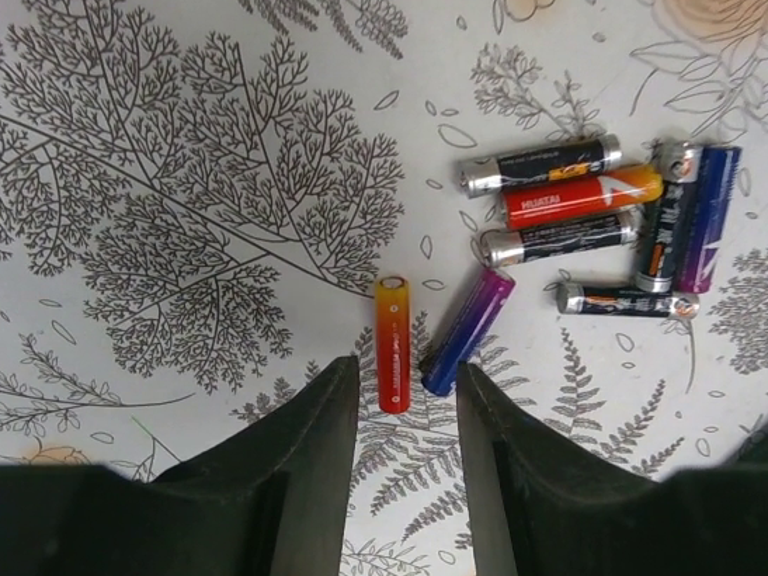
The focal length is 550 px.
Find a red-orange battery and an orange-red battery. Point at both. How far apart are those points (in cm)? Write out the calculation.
Red-orange battery: at (567, 200), depth ~ 14.9 cm
Orange-red battery: at (392, 291), depth ~ 15.9 cm
Offset in the image plane ~ 5.4 cm
Depth offset = 15.9 - 14.9 = 1.0 cm
Total distance = sqrt(offset in the image plane**2 + depth offset**2) = sqrt(5.4**2 + 1.0**2) = 5.5 cm
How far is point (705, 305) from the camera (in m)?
0.177
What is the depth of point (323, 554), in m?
0.084
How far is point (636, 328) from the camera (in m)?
0.179
